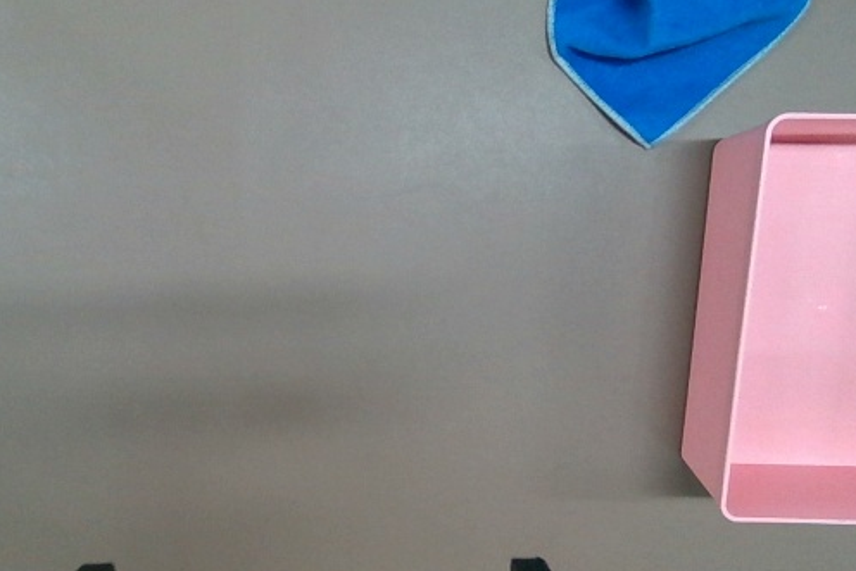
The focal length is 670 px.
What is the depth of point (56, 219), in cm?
62.5
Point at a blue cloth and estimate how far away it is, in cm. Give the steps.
Pixel: (670, 0)
Opposite edges: (549, 28), (789, 28)
Apparent size = 789 − 549 = 240 px
Actual size ≈ 19.7 cm
Depth = focal length × actual size / apparent size = 670 × 19.7 / 240 = 55.0 cm
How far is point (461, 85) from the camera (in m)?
0.587
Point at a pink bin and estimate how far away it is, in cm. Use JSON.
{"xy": [796, 428], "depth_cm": 62.7}
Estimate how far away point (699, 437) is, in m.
0.595
